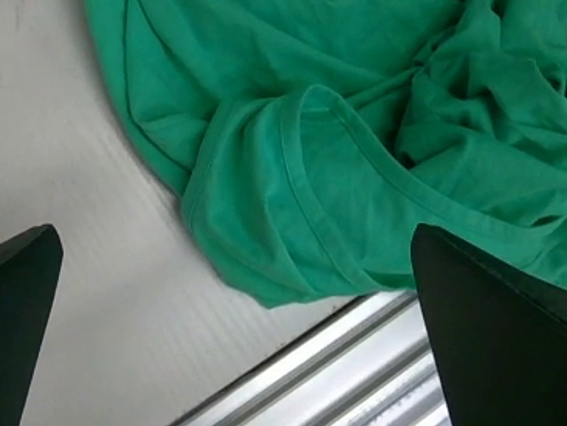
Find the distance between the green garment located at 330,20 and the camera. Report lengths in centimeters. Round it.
32 cm.

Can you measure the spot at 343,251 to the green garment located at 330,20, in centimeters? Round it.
12 cm.

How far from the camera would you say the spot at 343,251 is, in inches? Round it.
12 in.

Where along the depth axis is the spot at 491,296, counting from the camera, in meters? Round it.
0.11 m.

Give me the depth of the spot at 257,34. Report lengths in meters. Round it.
0.30 m.

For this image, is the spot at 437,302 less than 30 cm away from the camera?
Yes.

